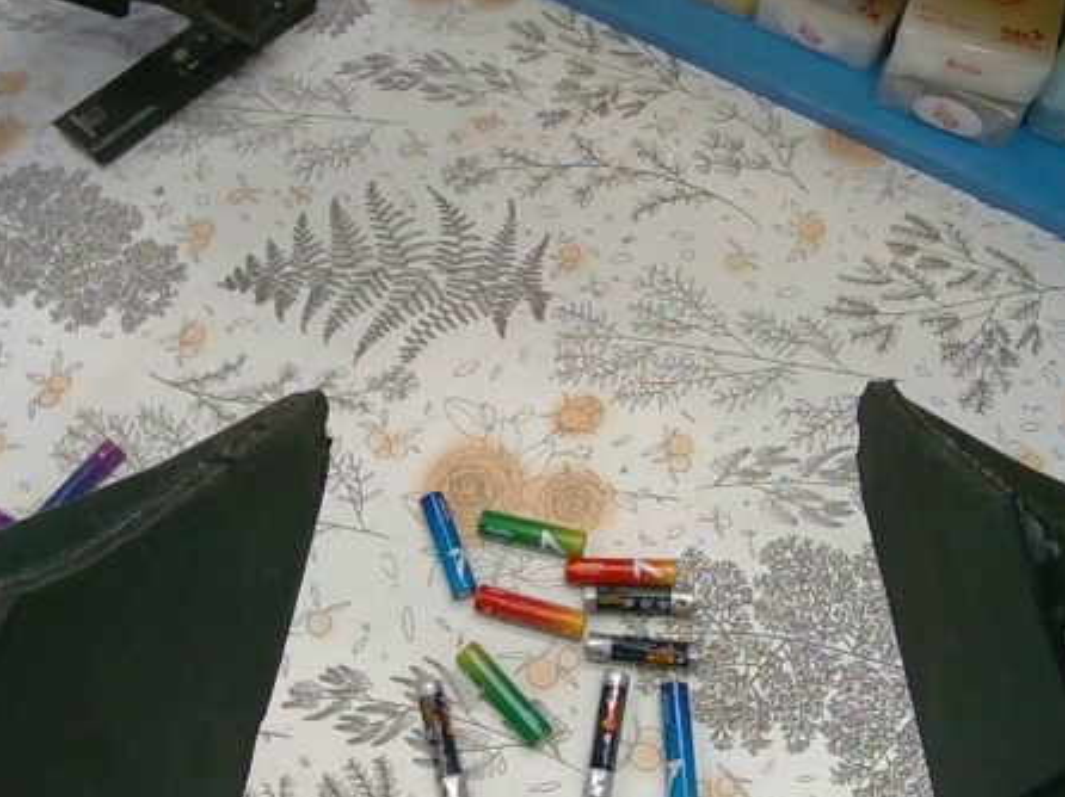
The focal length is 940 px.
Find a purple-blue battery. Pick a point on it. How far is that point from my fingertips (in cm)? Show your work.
Where the fingertips would meet: pixel (591, 413), depth: about 14.9 cm
Purple-blue battery: pixel (438, 509), depth: about 37.7 cm
Forward = object depth - fingertip depth = 37.7 - 14.9 = 22.8 cm
Right of the fingertips: about -6.4 cm
Down from the fingertips: about 6.8 cm
Straight-line distance = sqrt(forward^2 + right^2 + down^2) = sqrt(22.8^2 + (-6.4)^2 + 6.8^2) = 24.6 cm
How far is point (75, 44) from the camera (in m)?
0.528
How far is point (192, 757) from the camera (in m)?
0.100
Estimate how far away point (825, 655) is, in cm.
35.4
